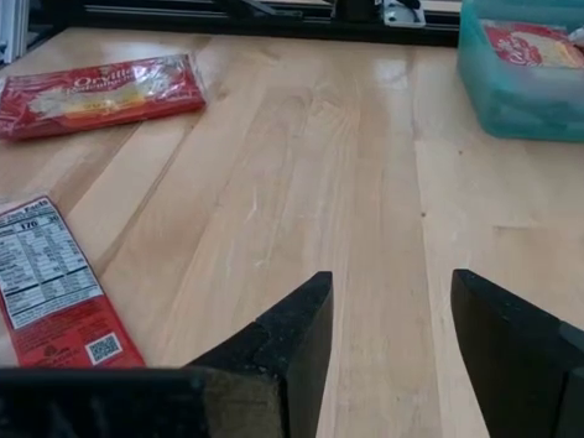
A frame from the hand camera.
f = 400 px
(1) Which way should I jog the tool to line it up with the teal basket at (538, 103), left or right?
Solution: Right.
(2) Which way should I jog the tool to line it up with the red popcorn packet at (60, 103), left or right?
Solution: Left.
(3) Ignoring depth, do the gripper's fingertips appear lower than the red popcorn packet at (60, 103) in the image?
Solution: Yes.
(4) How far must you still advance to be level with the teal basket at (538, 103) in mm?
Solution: ~217 mm.
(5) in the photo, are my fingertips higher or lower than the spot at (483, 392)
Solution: Higher.
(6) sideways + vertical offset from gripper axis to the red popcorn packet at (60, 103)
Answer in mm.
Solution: Left 260 mm / up 28 mm.
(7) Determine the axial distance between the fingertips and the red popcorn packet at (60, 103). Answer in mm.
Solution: ~253 mm.
